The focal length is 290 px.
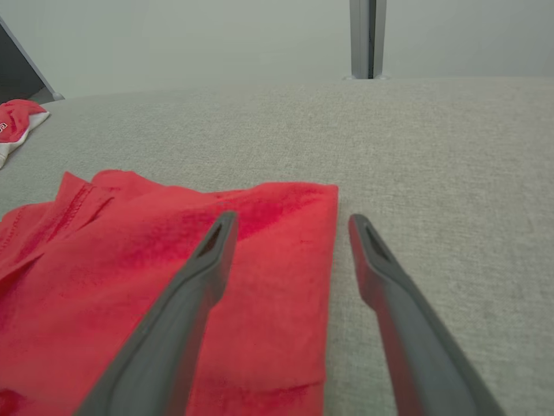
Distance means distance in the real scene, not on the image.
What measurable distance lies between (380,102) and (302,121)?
80mm

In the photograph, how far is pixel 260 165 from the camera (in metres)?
0.22

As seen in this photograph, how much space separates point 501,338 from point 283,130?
0.686 feet

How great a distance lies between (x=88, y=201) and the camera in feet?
0.56

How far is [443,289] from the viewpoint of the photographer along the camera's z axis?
13.0cm

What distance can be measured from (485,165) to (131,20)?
0.80 meters

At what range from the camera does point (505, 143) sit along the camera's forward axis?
0.617ft

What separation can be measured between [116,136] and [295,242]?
10.83 inches

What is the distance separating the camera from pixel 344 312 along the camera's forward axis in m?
0.13

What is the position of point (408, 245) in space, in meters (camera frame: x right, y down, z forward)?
(0.071, 0.020, 0.148)

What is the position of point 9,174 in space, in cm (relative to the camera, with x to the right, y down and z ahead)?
(-28.9, -3.6, 30.8)

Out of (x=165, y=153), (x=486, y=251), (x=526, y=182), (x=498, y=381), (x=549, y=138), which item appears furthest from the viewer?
(x=165, y=153)

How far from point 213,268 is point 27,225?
165 millimetres

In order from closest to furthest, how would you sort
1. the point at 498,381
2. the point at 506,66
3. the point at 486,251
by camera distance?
the point at 498,381 → the point at 486,251 → the point at 506,66

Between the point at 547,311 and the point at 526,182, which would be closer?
the point at 547,311

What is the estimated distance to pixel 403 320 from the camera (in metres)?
0.07

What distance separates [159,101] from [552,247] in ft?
1.37

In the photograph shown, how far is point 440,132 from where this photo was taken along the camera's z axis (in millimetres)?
210

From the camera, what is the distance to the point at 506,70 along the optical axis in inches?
18.49

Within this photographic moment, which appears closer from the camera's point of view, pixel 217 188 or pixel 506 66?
pixel 217 188

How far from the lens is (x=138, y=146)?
286mm

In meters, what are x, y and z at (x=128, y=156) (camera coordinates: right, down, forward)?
(-0.142, -0.050, 0.276)

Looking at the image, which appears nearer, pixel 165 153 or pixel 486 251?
pixel 486 251
